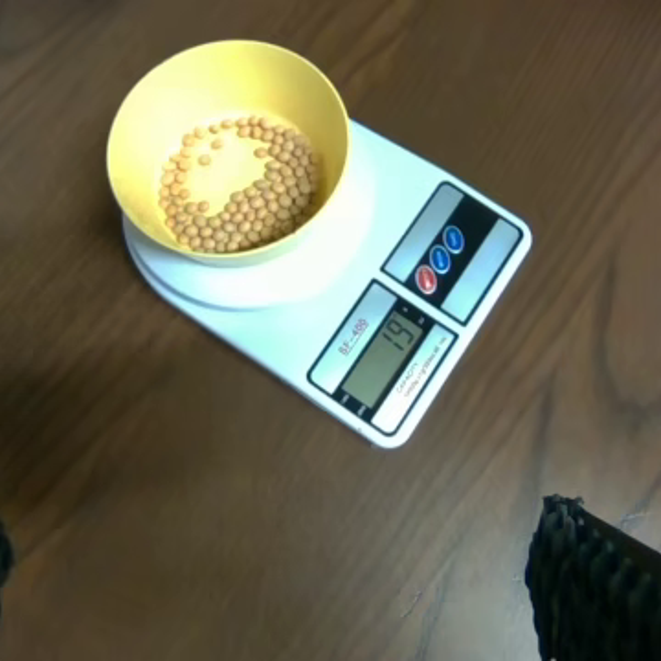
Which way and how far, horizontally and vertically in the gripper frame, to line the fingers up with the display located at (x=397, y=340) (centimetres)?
Right: 6.7 centimetres, down: 7.3 centimetres.
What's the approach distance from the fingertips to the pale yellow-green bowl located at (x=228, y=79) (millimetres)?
276 millimetres.
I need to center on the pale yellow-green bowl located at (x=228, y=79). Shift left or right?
Left.
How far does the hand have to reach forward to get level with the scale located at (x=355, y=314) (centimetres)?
22.2 centimetres.
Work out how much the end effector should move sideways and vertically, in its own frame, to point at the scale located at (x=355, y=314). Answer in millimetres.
Right: 45 millimetres, down: 62 millimetres.
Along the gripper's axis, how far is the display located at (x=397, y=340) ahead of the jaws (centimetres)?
21.4 centimetres.
